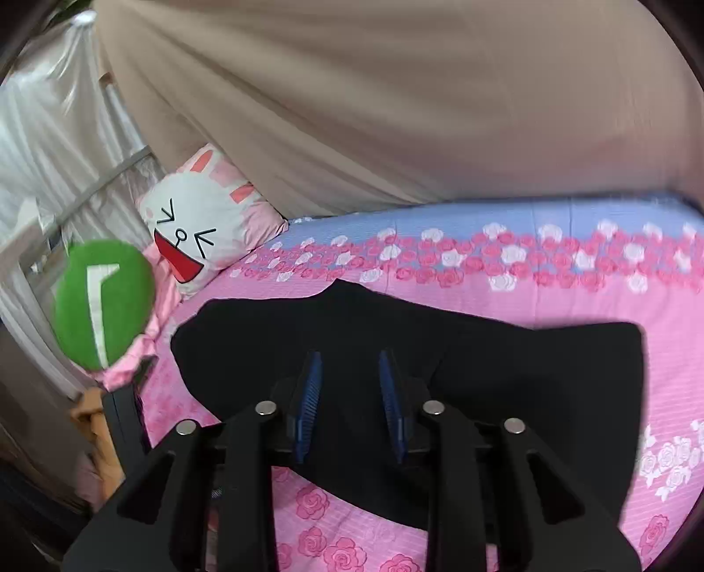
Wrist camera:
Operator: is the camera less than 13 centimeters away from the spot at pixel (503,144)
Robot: No.
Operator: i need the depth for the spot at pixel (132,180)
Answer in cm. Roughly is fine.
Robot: Maybe 59 centimeters.
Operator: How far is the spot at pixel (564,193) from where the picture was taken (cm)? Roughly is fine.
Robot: 31 centimeters.
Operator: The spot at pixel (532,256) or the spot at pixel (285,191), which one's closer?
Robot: It's the spot at pixel (532,256).
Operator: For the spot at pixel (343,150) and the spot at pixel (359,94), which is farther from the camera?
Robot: The spot at pixel (343,150) is further away.
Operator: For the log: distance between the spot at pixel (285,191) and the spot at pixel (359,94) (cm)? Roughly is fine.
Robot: About 36 centimeters, straight-line.
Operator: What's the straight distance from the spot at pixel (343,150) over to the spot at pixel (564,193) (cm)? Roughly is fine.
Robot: ~38 centimeters
